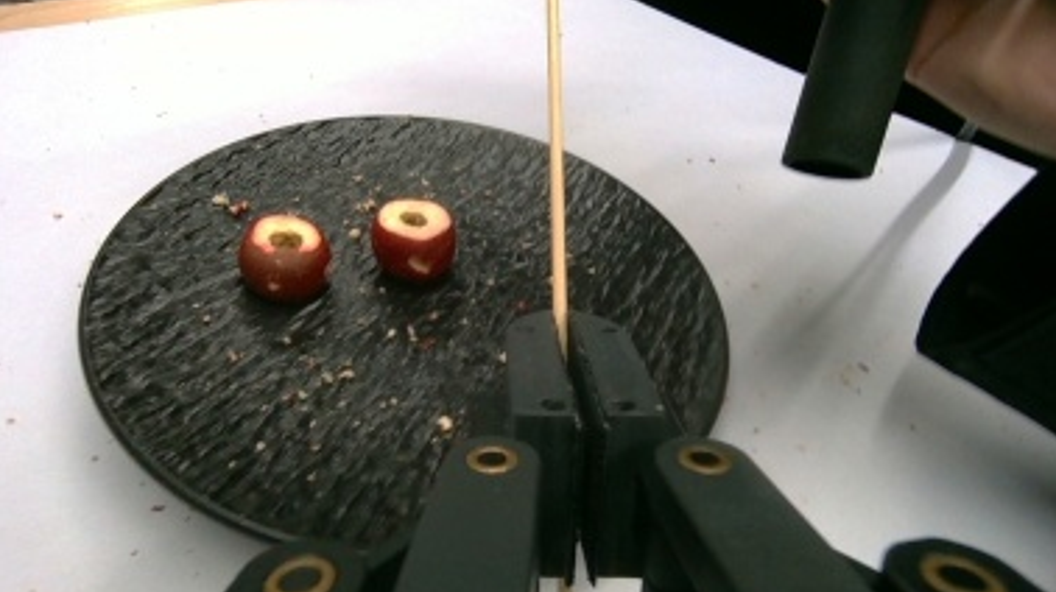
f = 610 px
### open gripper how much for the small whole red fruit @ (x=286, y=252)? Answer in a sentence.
Edge to edge, the small whole red fruit @ (x=286, y=252) spans 0.029 meters.

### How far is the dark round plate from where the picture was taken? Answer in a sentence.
The dark round plate is at a depth of 0.173 meters.

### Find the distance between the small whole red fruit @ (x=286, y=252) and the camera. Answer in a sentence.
Looking through the camera, the small whole red fruit @ (x=286, y=252) is about 0.196 meters away.

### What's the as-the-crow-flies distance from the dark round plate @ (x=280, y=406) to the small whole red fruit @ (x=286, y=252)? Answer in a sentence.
The dark round plate @ (x=280, y=406) and the small whole red fruit @ (x=286, y=252) sit about 0.052 meters from each other.

